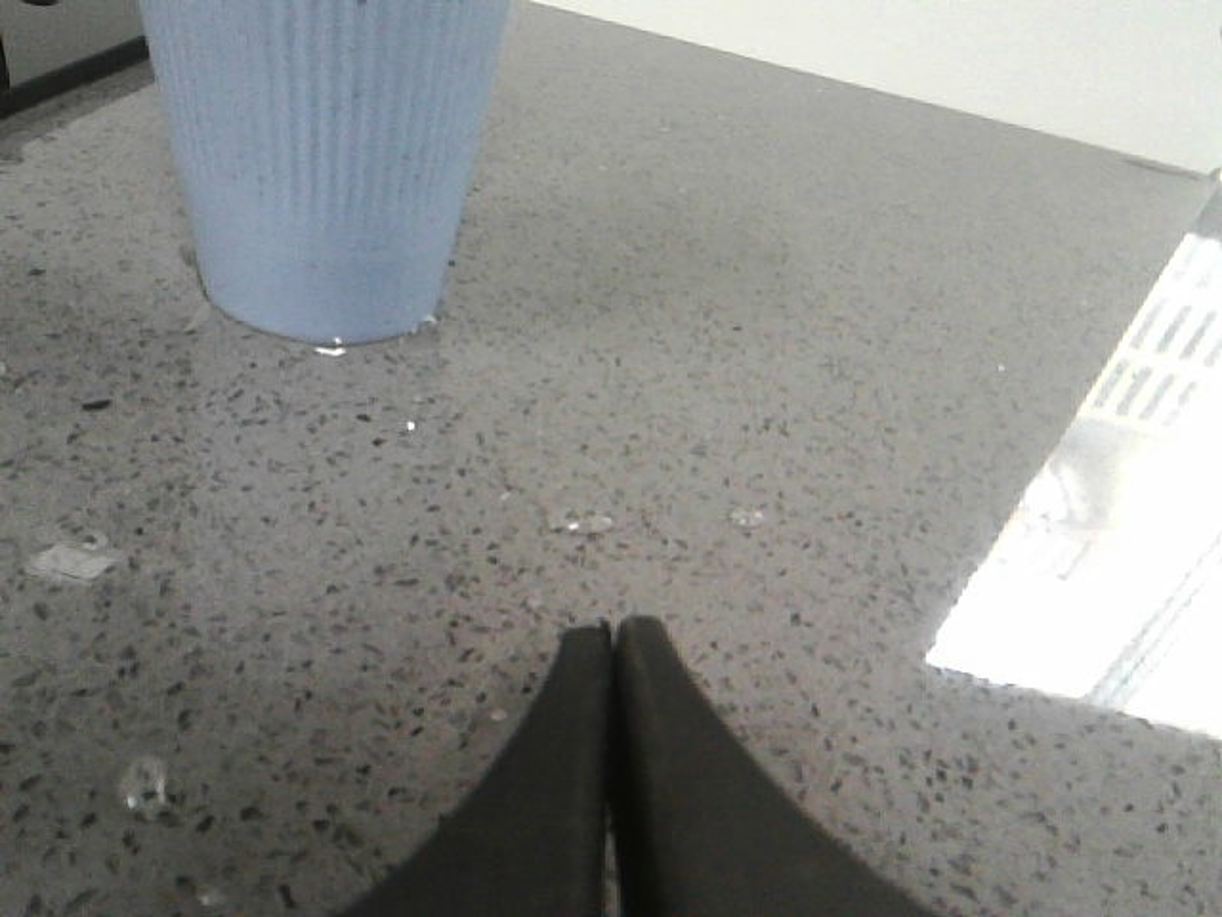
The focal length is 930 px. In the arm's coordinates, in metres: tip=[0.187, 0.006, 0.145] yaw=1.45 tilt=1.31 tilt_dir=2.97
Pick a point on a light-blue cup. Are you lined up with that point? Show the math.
Light-blue cup: at (329, 115)
Where the gripper would land if it went straight down: (584, 843)
Offset right in the picture ≈ -0.058 m
Offset up in the picture ≈ 0.105 m
Picture right, in the arm's axes = (cos(yaw), sin(yaw)) = (cos(1.45), sin(1.45)) = (0.121, 0.993)
Picture up, in the arm's axes = (-sin(yaw), cos(yaw)) = (-0.993, 0.121)
Move = offset right × picture right + offset up × picture up = -0.058 × (0.121, 0.993) + 0.105 × (-0.993, 0.121) = (-0.111, -0.045) m
New position = tip + move = (0.187, 0.006) + (-0.111, -0.045) = (0.076, -0.039) m
Distance to move = √((-0.111)² + (-0.045)²) = 0.120 m
Lined up (within 0.02 m)? 0.120 ≥ 0.02, so no
